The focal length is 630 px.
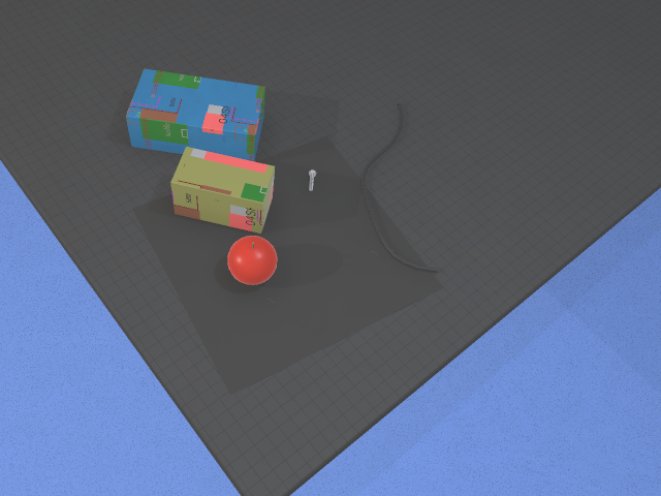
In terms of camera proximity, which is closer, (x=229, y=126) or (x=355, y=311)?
(x=355, y=311)

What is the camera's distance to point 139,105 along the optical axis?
0.86 metres

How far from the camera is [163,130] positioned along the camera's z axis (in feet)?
2.85

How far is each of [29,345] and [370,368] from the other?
3.599 ft

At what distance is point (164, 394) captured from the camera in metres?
1.50

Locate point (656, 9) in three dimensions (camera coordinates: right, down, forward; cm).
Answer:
(62.0, -45.4, 124.6)

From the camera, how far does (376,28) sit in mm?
1117

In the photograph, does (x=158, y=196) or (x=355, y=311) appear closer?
(x=355, y=311)

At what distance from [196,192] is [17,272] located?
41.77 inches

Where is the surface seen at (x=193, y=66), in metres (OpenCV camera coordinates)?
(-0.220, -0.292, 1.010)

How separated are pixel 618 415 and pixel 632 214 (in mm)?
677

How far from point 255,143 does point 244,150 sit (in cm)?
1.9

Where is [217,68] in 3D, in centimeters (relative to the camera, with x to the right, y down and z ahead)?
(-18.2, -28.9, 101.4)

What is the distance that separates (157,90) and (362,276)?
38.9 cm

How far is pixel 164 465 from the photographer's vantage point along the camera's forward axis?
1413mm

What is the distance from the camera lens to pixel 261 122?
0.94 meters

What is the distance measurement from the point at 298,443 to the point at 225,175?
343 mm

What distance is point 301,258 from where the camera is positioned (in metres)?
0.83

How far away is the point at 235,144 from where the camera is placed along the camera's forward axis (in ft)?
2.88

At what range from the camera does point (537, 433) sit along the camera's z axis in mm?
1573
